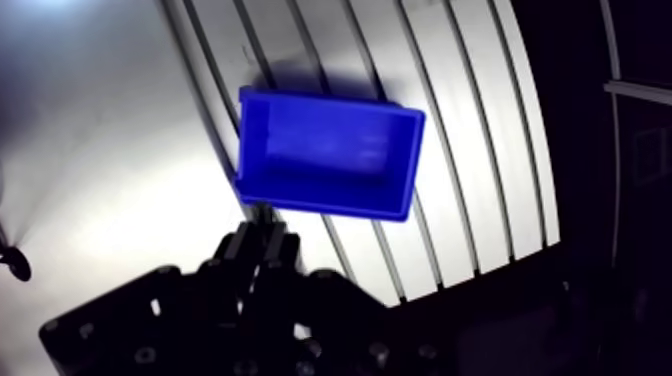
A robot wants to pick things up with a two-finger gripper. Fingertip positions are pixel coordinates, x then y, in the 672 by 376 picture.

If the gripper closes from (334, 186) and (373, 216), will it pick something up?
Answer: No

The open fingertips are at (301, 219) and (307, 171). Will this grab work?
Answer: Yes

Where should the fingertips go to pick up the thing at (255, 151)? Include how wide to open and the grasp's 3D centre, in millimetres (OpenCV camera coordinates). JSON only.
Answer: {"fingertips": [[353, 177], [355, 224]], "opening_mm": 49, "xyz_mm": [22, 3, 371]}

